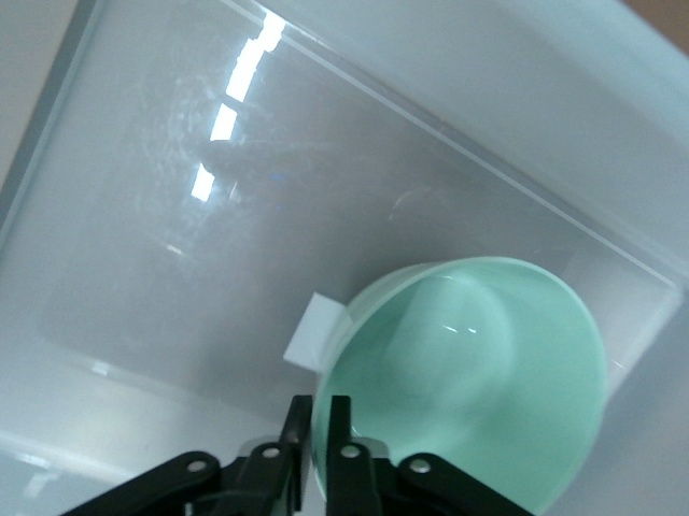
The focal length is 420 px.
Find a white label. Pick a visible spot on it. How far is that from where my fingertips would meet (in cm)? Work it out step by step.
Where the fingertips would meet: at (321, 420), depth ≈ 16.4 cm
White label: at (312, 331), depth ≈ 19.3 cm
Ahead = object depth - fingertip depth = 19.3 - 16.4 = 2.9 cm
Right of the fingertips ≈ -0.6 cm
Down from the fingertips ≈ -3.0 cm
Total distance = √(ahead² + right² + down²) = √(2.9² + (-0.6)² + (-3.0)²) = 4.2 cm
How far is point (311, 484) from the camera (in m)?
0.20
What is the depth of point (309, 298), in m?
0.19
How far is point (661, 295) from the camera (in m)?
0.21
